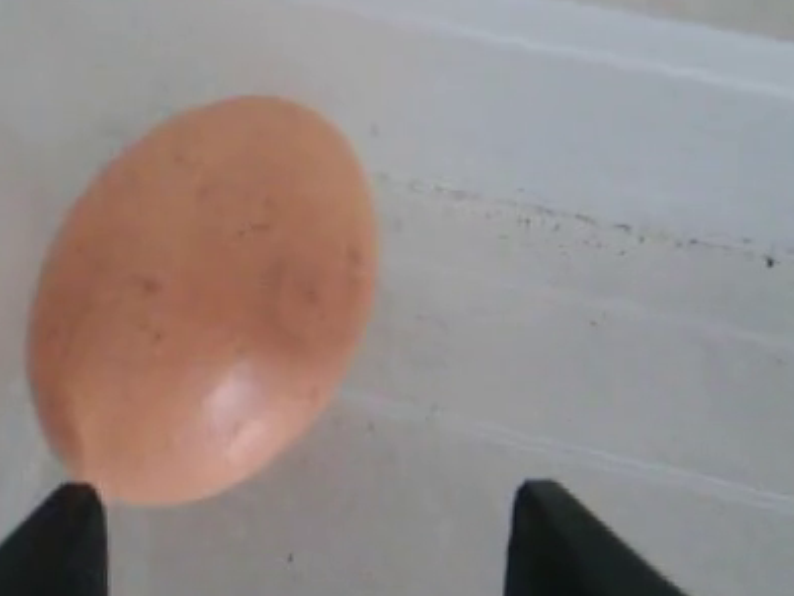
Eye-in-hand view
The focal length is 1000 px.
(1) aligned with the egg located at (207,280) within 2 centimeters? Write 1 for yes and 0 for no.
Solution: 0
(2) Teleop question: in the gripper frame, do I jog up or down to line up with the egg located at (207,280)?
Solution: up
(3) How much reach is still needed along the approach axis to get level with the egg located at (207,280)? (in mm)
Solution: 11 millimeters
